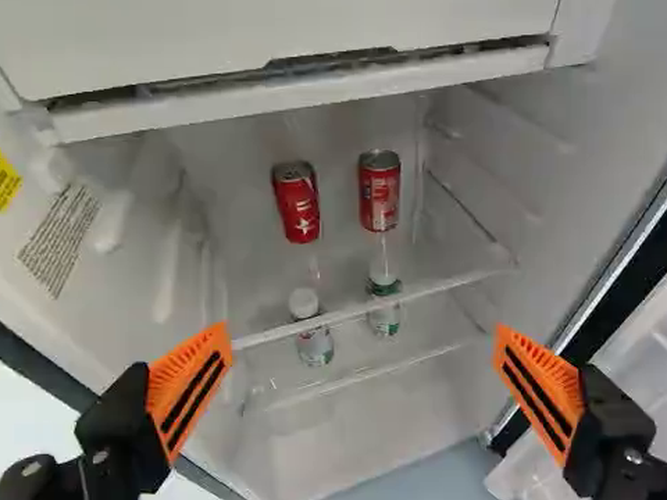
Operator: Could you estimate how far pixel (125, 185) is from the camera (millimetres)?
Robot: approx. 304 mm
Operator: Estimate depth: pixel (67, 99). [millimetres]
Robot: approx. 208 mm
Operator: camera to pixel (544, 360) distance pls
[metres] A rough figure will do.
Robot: approx. 0.14 m
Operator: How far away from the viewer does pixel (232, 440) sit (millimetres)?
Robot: approx. 418 mm
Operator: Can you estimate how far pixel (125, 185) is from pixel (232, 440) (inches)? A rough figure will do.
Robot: approx. 13 in
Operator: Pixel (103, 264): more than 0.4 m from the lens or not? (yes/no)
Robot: no
